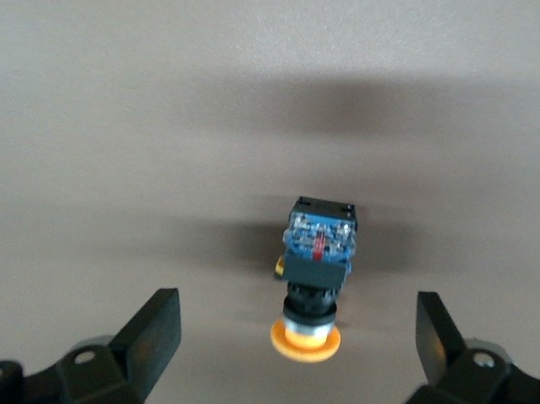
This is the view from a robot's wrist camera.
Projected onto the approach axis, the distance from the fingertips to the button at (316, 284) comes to 4 cm.
